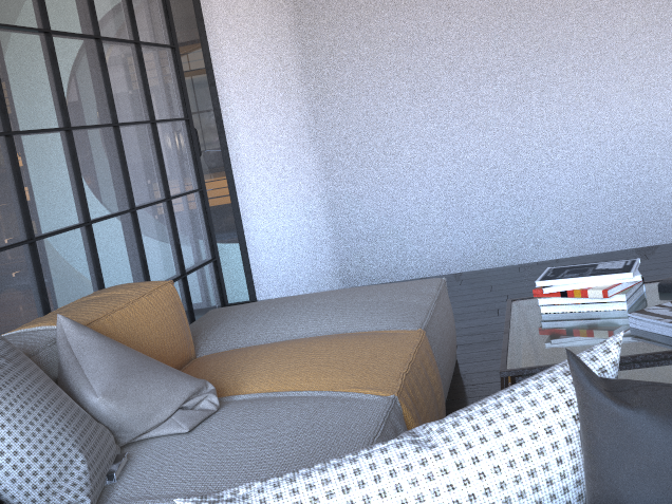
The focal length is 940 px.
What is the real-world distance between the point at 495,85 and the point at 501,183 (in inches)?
23.2

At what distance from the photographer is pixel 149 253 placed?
4.23m

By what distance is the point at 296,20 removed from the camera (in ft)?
18.8

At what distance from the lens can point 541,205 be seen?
562 cm

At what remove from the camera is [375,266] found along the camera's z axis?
5.89 metres

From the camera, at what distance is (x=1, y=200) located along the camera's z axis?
10.3 ft

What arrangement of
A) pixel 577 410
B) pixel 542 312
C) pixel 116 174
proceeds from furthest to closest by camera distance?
1. pixel 116 174
2. pixel 542 312
3. pixel 577 410

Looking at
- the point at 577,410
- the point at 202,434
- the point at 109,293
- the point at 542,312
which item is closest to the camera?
the point at 577,410

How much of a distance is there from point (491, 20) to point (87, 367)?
403cm

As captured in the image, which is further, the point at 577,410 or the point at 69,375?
the point at 69,375

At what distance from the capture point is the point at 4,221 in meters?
3.15

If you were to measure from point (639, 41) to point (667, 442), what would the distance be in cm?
496

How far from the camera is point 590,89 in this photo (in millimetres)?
5449

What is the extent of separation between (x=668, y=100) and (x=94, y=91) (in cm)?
328

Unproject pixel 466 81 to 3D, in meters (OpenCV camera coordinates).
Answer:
(0.78, -1.02, 5.58)

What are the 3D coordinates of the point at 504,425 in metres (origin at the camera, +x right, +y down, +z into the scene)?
(0.17, 0.17, 0.93)

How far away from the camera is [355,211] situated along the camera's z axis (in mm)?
5856

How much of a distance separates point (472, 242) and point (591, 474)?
16.1 feet

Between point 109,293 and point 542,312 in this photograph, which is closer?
point 542,312

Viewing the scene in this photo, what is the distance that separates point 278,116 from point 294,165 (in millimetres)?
318

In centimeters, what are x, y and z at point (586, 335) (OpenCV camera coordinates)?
(62, 21, 232)

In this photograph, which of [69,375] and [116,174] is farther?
[116,174]

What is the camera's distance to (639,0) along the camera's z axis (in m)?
5.31
